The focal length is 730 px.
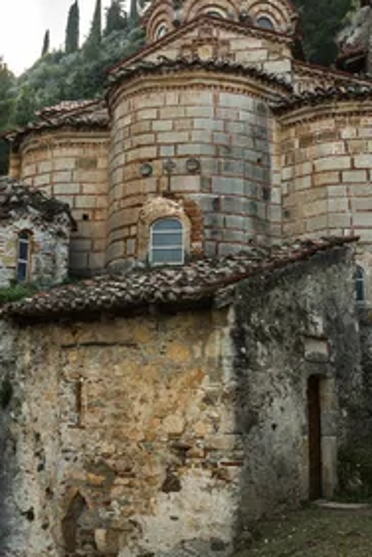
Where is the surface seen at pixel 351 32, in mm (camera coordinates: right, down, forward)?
(5700, -8500, 24619)

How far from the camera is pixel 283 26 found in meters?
18.7

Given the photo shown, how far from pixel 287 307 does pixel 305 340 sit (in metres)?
0.63

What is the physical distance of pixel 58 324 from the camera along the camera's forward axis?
9.65 metres

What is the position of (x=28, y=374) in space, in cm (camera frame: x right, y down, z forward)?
(-210, 126, 985)

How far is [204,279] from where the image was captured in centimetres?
889

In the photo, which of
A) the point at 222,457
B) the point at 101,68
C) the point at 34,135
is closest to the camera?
the point at 222,457

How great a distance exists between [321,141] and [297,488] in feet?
24.6

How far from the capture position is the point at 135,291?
8.89m

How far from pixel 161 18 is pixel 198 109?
6.19 meters

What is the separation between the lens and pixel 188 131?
14181 millimetres

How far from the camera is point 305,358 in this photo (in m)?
9.71

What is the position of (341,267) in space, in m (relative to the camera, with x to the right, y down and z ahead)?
(2.32, -0.18, 10.97)

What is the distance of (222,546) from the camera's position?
320 inches

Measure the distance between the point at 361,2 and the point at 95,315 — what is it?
2037 cm

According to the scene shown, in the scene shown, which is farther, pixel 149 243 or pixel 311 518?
pixel 149 243

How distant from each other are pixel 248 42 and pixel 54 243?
22.0ft

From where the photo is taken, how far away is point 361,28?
23.4 m

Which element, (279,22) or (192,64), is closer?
(192,64)

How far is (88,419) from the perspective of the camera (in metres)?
9.18

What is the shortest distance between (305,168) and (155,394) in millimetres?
7304

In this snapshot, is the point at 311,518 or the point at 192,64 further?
the point at 192,64

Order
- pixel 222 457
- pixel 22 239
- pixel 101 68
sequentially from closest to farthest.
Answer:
pixel 222 457, pixel 22 239, pixel 101 68
